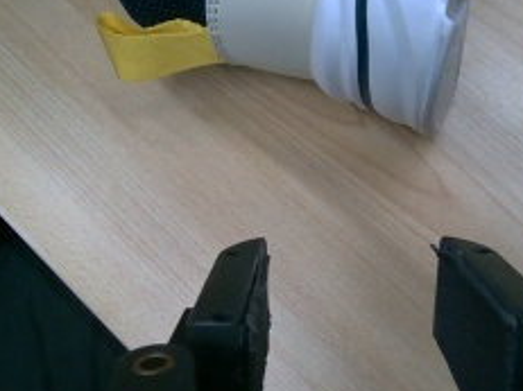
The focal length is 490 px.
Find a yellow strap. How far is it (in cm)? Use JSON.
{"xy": [166, 48], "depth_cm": 14.9}
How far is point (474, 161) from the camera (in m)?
0.173
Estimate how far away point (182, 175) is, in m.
0.187
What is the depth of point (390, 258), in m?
0.173
